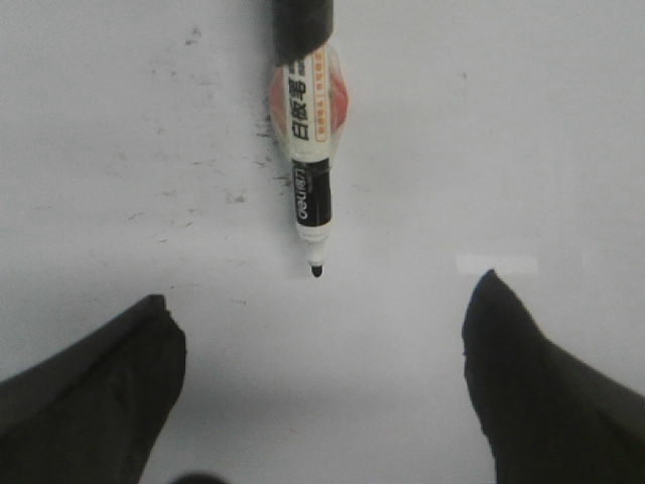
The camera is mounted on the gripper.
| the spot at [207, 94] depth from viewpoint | 192mm |
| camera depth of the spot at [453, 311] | 249mm |
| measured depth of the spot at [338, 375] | 271mm |
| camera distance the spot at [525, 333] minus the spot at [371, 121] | -109mm |
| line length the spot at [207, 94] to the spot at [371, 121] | 65mm |
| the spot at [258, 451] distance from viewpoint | 302mm |
